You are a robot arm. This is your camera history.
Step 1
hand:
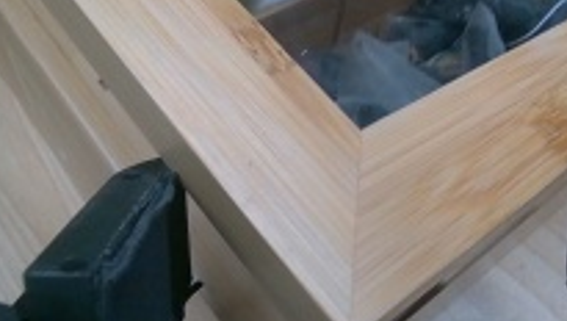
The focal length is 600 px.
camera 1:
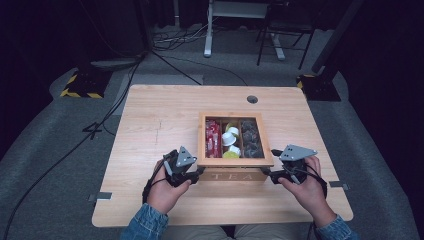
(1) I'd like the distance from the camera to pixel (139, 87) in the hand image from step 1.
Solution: Roughly 8.7 cm
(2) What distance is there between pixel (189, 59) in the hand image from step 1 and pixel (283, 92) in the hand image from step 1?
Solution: Roughly 1.5 cm
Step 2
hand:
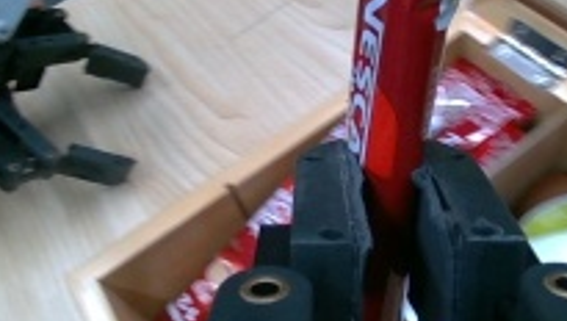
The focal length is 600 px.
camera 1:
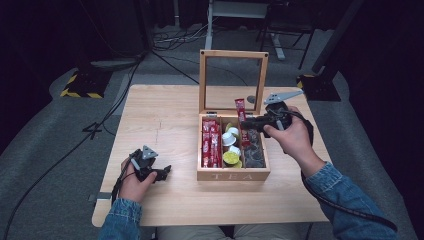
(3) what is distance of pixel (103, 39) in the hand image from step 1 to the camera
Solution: Roughly 9.0 cm
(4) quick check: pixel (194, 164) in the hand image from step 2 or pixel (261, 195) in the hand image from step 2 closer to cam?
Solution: Pixel (261, 195) in the hand image from step 2
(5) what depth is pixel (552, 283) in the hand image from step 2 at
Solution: Roughly 7.0 cm
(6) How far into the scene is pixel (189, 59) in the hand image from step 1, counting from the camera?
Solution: Roughly 9.0 cm
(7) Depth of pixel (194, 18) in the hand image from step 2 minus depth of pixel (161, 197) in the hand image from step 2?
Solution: Roughly 8.8 cm
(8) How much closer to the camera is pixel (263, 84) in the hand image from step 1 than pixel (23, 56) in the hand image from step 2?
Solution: 28.2 cm
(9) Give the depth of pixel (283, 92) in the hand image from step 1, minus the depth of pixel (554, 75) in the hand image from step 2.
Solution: -17.3 cm
